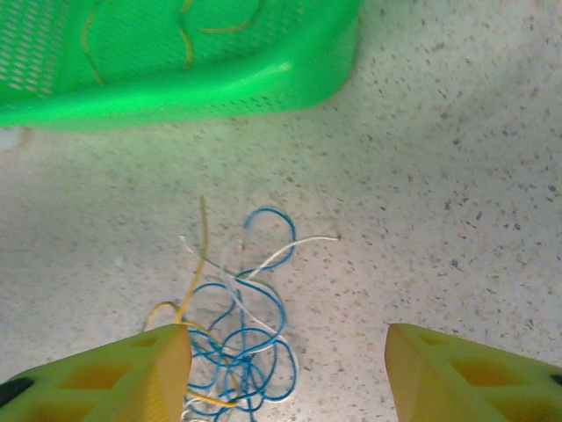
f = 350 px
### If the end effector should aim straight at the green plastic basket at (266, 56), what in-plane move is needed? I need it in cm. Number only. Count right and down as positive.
(-0.8, -6.8)

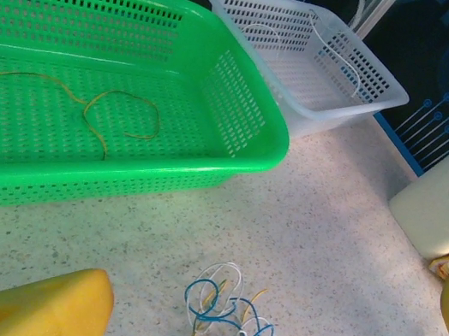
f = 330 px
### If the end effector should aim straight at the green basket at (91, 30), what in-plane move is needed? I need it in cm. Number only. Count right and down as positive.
(-22.0, -4.0)

